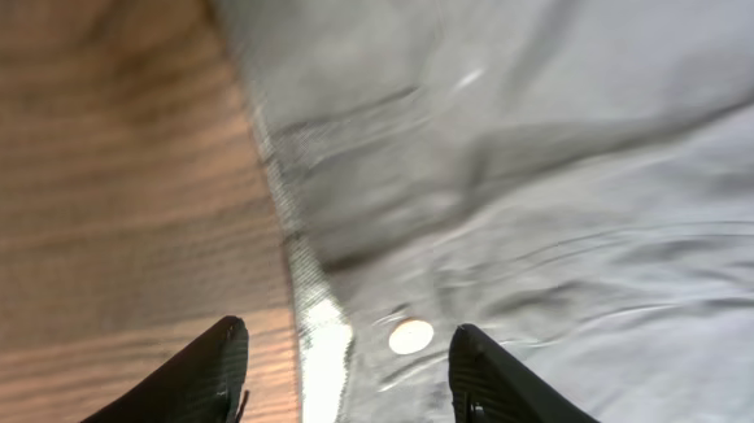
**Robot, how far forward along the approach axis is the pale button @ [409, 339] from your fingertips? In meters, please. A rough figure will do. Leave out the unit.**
0.07

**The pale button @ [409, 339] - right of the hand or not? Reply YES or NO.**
YES

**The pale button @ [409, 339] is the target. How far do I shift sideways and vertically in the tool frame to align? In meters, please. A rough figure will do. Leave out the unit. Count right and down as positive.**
[0.03, 0.07]

